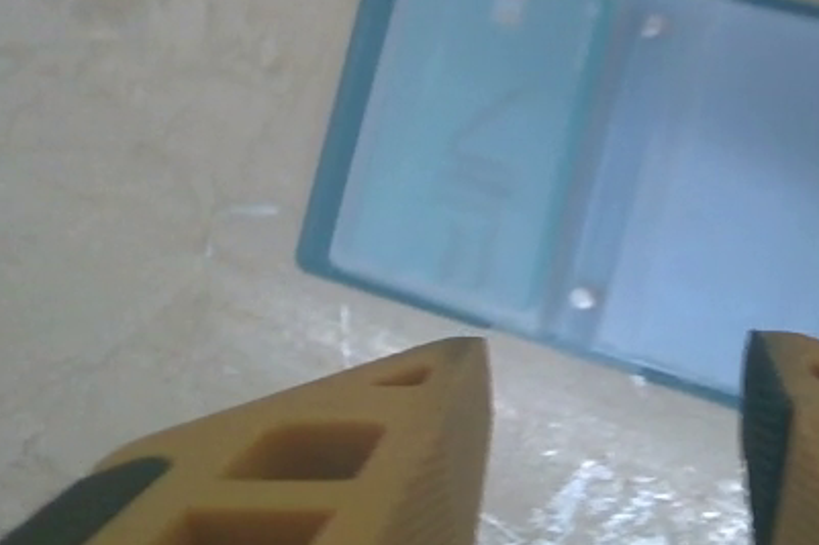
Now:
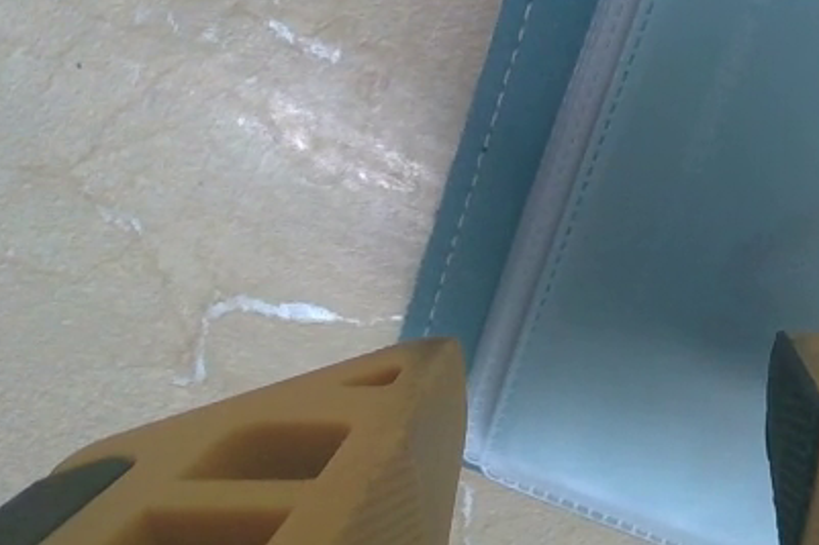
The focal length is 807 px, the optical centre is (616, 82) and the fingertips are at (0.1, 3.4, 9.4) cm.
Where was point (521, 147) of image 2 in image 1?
[359, 104]
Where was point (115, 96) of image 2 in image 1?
[182, 103]
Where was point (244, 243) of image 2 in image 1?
[234, 175]
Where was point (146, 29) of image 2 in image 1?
[198, 68]
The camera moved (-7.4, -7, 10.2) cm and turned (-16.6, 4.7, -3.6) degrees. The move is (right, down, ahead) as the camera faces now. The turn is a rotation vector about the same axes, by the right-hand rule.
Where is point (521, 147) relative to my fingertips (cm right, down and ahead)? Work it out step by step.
Same point in image 1: (359, 104)
Lens distortion: small
With the camera's turn undone = (359, 104) rotated by (16.6, -4.7, 3.6) degrees = (279, -158)
Disparity in y = -158 - 147 = -305 px
Pixels from centre = -158 - 82 = -240 px
Depth = (focal length * move down - pixels from centre * move ahead) / disparity = (807 * (-7) - (-240) * 10.2) / (-305) = (-5649 - (-2448)) / (-305) = -3201 / (-305) = 10.5 cm
Right of the camera = (x - centre x) * depth / focal length = (521 - 616) * 10.5 / 807 = -1.2 cm
Down from the camera = (y - centre y) * depth / focal length = (147 - 82) * 10.5 / 807 = 0.8 cm
Offset = (right, down, depth) - fingertips = (-1.2, 0.8, 10.5) - (0.1, 3.4, 9.4) = (-1.3, -2.6, 1.1) cm
Is that point where the fingertips would close? no
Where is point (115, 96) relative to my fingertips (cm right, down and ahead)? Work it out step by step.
Same point in image 1: (182, 103)
Lens distortion: small
With the camera's turn undone = (182, 103) rotated by (16.6, -4.7, 3.6) degrees = (79, -174)
Disparity in y = -174 - 96 = -270 px
Pixels from centre = -174 - 82 = -256 px
Depth = (focal length * move down - pixels from centre * move ahead) / disparity = (807 * (-7) - (-256) * 10.2) / (-270) = (-5649 - (-2611.2)) / (-270) = -3037.8 / (-270) = 11.3 cm
Right of the camera = (x - centre x) * depth / focal length = (115 - 616) * 11.3 / 807 = -7.0 cm
Down from the camera = (y - centre y) * depth / focal length = (96 - 82) * 11.3 / 807 = 0.2 cm
Offset = (right, down, depth) - fingertips = (-7.0, 0.2, 11.3) - (0.1, 3.4, 9.4) = (-7.1, -3.2, 1.9) cm
Is that point where the fingertips would close? no
